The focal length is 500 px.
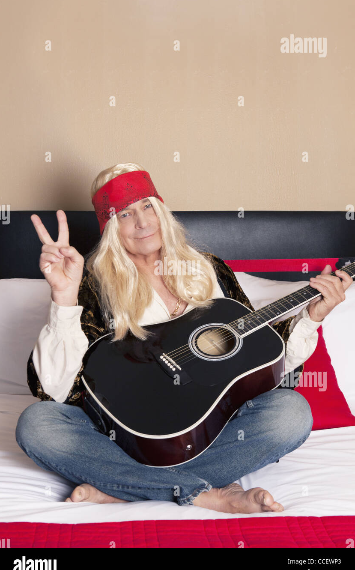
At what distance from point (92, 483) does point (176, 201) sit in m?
1.49

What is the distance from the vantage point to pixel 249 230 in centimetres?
240

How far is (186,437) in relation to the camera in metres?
1.18

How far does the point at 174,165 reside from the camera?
94.4 inches

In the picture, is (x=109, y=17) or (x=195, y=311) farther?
(x=109, y=17)

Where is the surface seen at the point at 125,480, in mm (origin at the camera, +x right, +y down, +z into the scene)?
(-129, 486, 1239)

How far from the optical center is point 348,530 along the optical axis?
3.39ft

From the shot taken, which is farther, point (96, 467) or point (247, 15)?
point (247, 15)

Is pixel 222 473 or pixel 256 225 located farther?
pixel 256 225

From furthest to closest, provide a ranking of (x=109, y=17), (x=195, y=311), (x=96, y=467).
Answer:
(x=109, y=17)
(x=195, y=311)
(x=96, y=467)

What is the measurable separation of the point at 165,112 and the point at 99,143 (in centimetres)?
34

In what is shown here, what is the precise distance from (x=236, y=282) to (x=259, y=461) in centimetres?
67

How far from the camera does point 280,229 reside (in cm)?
240

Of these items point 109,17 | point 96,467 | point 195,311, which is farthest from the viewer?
point 109,17

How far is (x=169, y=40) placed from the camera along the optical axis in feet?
7.70

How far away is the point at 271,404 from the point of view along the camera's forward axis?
1376 mm

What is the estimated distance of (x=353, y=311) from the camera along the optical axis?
1.90 meters

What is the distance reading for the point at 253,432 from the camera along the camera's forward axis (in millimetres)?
1343

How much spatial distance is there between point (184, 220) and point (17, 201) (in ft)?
2.62

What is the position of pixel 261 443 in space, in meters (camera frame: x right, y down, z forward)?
(0.22, 0.42, 1.33)

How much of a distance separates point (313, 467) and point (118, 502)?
0.53 meters

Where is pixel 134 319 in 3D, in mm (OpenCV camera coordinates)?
(-131, 104, 1518)

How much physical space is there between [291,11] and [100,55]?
0.93m
